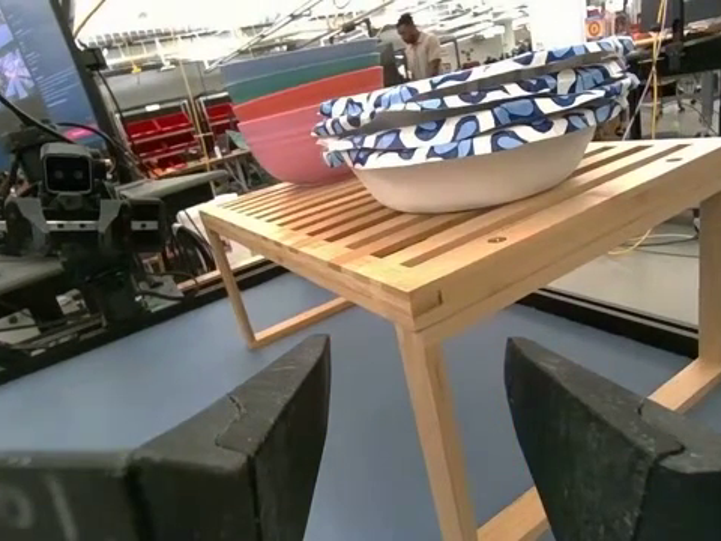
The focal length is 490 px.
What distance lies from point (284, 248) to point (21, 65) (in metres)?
1.126

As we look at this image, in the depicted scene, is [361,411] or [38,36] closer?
[361,411]

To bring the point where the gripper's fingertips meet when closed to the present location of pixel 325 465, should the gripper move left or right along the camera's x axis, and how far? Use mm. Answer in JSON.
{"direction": "left", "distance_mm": 41}

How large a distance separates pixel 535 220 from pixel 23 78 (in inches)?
49.90

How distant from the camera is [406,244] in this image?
0.830 feet

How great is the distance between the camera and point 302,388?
0.265 feet

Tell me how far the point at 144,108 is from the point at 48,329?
13.247ft

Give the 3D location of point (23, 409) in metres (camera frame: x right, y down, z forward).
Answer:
(-0.387, 0.159, 0.564)

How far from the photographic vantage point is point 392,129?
0.236m

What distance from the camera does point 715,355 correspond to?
1.162 feet

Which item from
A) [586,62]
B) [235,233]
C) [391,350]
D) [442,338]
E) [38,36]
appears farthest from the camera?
[38,36]

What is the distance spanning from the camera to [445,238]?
236 mm

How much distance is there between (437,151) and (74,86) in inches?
42.21

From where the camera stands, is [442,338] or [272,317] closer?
[442,338]

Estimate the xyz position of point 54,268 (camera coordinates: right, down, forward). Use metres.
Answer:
(-0.684, -0.005, 1.105)

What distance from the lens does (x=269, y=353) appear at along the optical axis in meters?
0.559

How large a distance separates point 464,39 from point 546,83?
4.608 meters

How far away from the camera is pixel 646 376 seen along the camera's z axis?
14.67 inches

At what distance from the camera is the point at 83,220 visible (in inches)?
21.58

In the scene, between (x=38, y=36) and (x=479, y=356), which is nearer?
(x=479, y=356)

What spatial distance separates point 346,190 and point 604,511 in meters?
0.386

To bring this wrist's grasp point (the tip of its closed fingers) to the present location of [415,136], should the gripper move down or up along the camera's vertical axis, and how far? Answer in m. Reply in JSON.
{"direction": "up", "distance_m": 0.083}

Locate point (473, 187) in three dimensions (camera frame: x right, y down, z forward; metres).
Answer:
(0.058, -0.042, 0.245)

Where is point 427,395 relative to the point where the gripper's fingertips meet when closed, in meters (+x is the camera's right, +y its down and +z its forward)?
(0.014, 0.034, 0.100)

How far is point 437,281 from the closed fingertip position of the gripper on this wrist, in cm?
8.7

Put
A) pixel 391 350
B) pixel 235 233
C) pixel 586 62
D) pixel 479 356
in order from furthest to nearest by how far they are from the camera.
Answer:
pixel 391 350 → pixel 479 356 → pixel 235 233 → pixel 586 62

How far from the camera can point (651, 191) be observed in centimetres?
25.6
